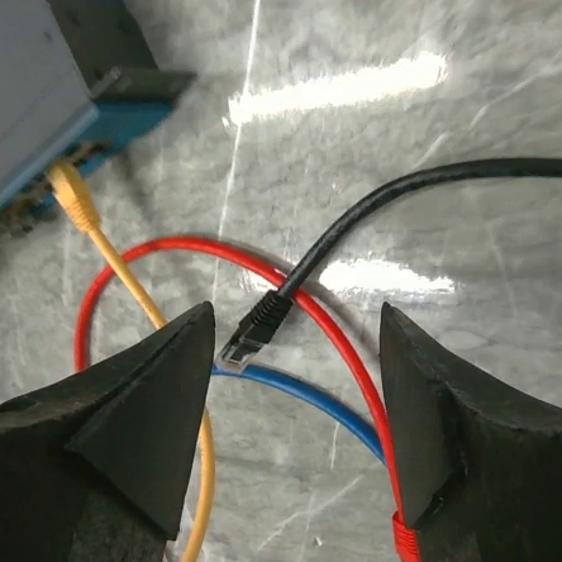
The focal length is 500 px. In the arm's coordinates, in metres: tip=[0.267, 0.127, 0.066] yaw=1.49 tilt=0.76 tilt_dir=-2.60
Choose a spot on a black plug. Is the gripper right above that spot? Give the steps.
Black plug: pixel (253, 330)
Spot straight below the gripper: (369, 266)
Offset right in the picture ≈ -0.043 m
Offset up in the picture ≈ -0.030 m
Picture right, in the arm's axes = (cos(yaw), sin(yaw)) = (cos(1.49), sin(1.49)) = (0.081, 0.997)
Picture up, in the arm's axes = (-sin(yaw), cos(yaw)) = (-0.997, 0.081)
Move = offset right · picture right + offset up · picture up = -0.043 · (0.081, 0.997) + (-0.030) · (-0.997, 0.081) = (0.026, -0.045) m
Target = tip + move = (0.267, 0.127) + (0.026, -0.045) = (0.293, 0.082) m
Distance to move = √(0.026² + (-0.045)²) = 0.052 m
Lined up (within 0.02 m)? 0.052 ≥ 0.02, so no
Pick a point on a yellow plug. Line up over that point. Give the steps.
Yellow plug: pixel (75, 198)
Spot straight below the gripper: (369, 266)
Offset right in the picture ≈ -0.129 m
Offset up in the picture ≈ 0.022 m
Picture right, in the arm's axes = (cos(yaw), sin(yaw)) = (cos(1.49), sin(1.49)) = (0.081, 0.997)
Picture up, in the arm's axes = (-sin(yaw), cos(yaw)) = (-0.997, 0.081)
Move = offset right · picture right + offset up · picture up = -0.129 · (0.081, 0.997) + 0.022 · (-0.997, 0.081) = (-0.032, -0.127) m
Target = tip + move = (0.267, 0.127) + (-0.032, -0.127) = (0.235, 0.000) m
Distance to move = √((-0.032)² + (-0.127)²) = 0.131 m
Lined up before moving (within 0.02 m)? 0.131 ≥ 0.02, so no
